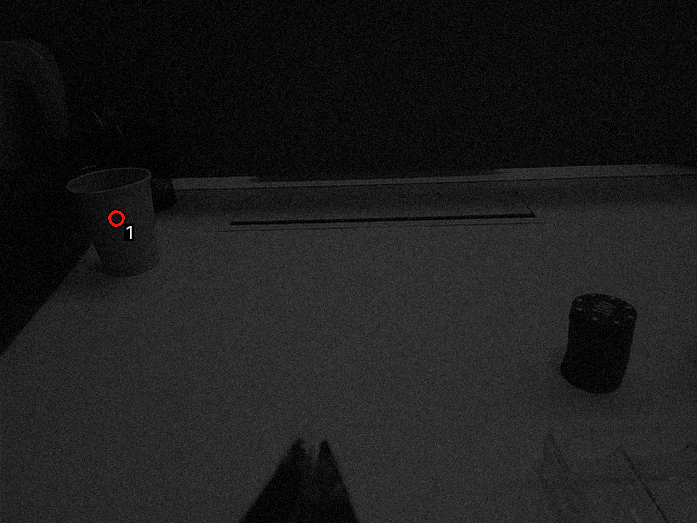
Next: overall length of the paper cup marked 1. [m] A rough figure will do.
Around 0.11 meters.
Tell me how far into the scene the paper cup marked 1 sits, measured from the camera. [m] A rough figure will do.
Around 0.46 meters.
